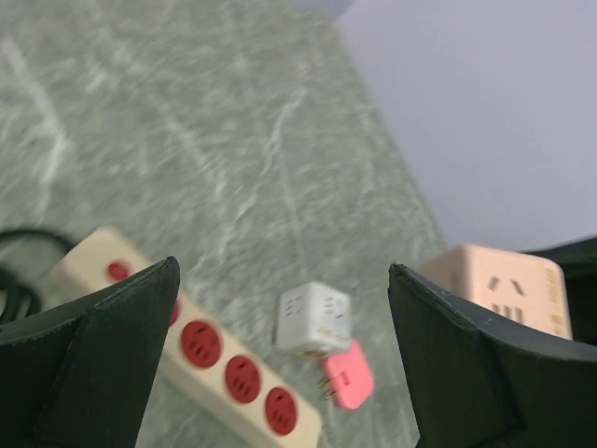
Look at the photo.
further back: point (x=515, y=407) or point (x=187, y=38) = point (x=187, y=38)
camera-to-point (x=44, y=123) distance (centimetres) = 28.6
point (x=78, y=432) depth (centimetres) = 8.4
